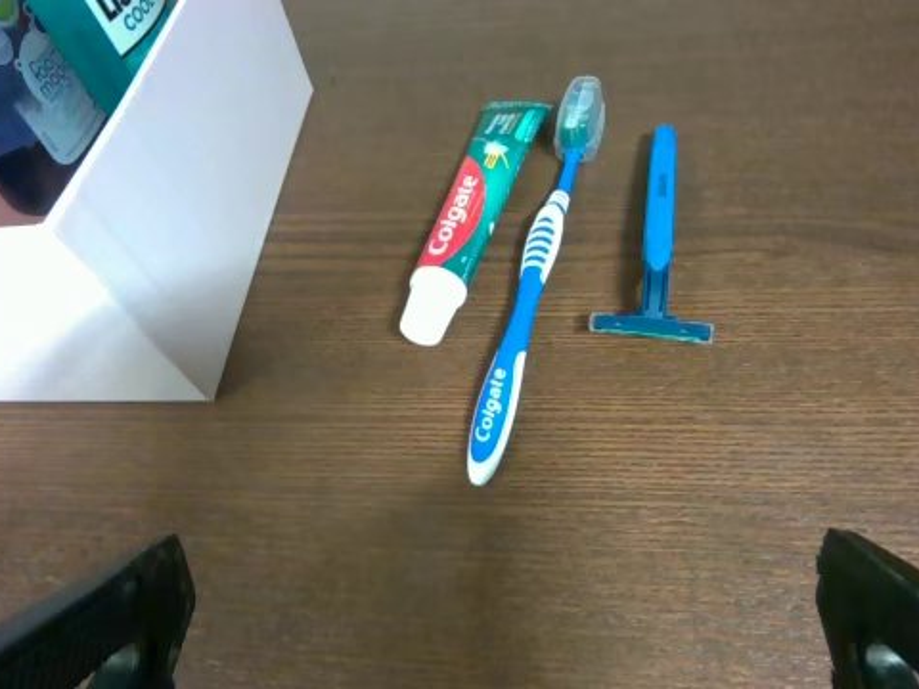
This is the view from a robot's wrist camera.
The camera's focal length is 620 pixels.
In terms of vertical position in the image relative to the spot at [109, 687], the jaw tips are further up.
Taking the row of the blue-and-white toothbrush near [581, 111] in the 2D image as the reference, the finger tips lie below it.
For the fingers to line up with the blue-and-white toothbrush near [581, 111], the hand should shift 3.9 cm right.
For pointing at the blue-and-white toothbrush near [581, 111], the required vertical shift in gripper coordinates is up.
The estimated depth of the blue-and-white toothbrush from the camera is 27.1 cm.
